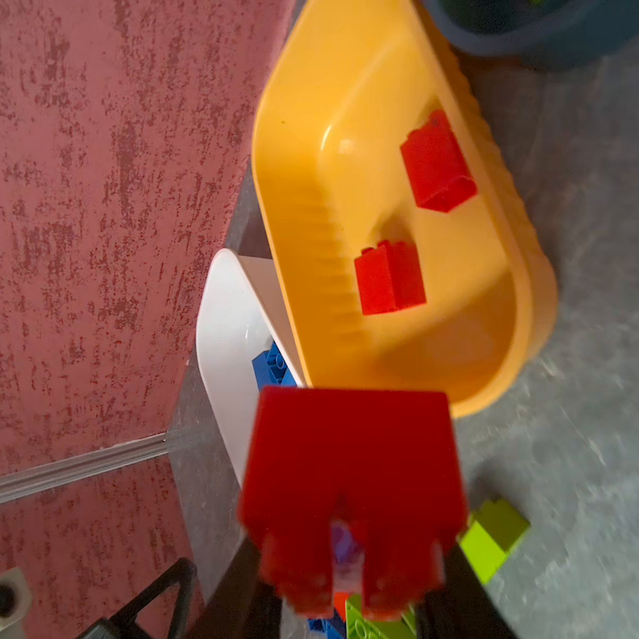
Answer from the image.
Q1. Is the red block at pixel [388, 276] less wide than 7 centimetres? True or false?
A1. true

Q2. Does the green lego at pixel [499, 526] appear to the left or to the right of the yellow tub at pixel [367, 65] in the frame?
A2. right

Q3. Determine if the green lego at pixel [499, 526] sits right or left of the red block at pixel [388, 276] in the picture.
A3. right

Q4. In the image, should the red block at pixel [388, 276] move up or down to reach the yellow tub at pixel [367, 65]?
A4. up

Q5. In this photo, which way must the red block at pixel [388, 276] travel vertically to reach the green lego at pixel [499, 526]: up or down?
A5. down

